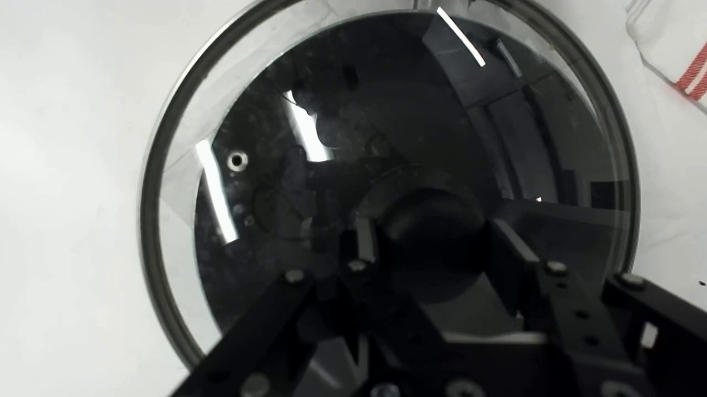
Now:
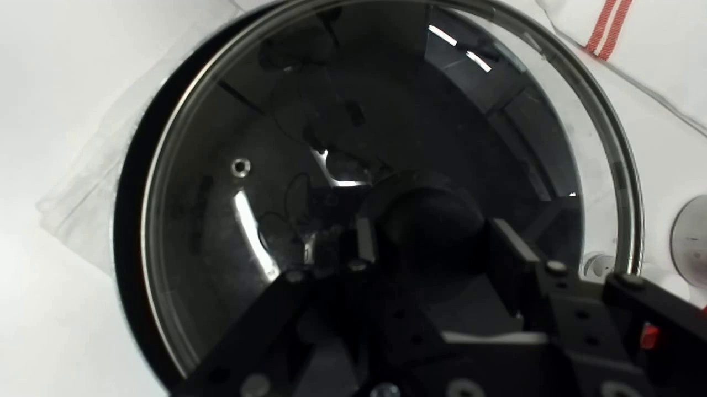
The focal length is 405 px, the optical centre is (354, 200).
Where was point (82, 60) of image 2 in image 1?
[196, 41]
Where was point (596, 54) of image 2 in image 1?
[687, 92]
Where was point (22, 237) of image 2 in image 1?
[130, 181]
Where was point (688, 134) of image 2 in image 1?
out of view
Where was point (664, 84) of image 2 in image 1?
out of view
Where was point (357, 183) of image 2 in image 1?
hidden
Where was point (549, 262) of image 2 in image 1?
on the gripper
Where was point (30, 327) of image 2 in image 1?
[125, 253]
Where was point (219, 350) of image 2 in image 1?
on the gripper
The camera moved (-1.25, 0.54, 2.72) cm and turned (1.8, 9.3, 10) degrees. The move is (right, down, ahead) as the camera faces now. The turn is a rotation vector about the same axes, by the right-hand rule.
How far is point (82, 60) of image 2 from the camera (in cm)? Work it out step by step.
Match in image 1: (196, 41)
Lens distortion: small
Without the rotation = (196, 41) rotated by (-1.8, -9.3, -10) degrees = (90, 80)
Shift in y = 80 − 60 = 20 px
Pixels from centre = 80 − 200 = -120 px
Depth = (focal length × move down − pixels from centre × move ahead) / shift = (405 × 0.54 − (-120) × 2.72) / 20 = (218.7 − (-326.4)) / 20 = 545.1 / 20 = 27.3 cm
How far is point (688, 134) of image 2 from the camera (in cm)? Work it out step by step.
Match in image 1: out of view, so can't triangulate
Estimated depth ≈ 37.9 cm
